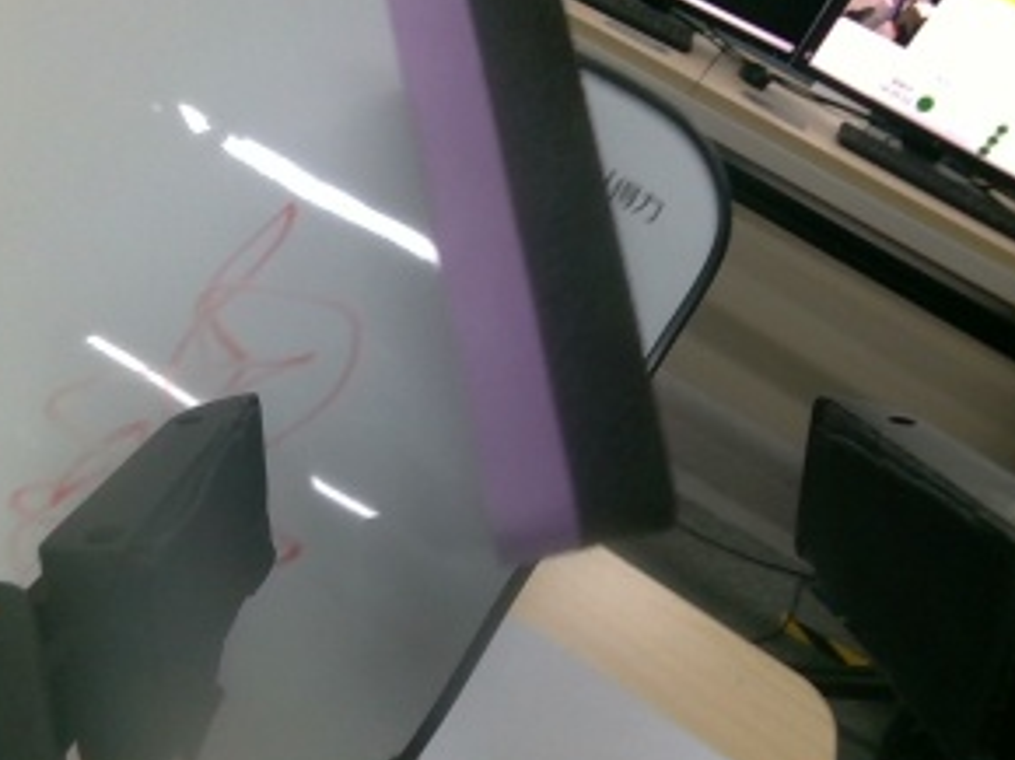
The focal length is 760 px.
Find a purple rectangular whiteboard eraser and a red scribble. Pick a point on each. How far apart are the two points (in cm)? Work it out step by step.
Purple rectangular whiteboard eraser: pixel (572, 450), depth ≈ 10.6 cm
Red scribble: pixel (225, 362), depth ≈ 16.6 cm
Offset in the image plane ≈ 6.9 cm
Depth offset = 16.6 − 10.6 = 6.0 cm
Distance = √(offset in the image plane² + depth offset²) = √(6.9² + 6.0²) = 9.1 cm
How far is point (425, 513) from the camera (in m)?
0.159
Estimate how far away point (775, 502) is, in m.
1.504
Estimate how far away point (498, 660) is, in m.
0.347
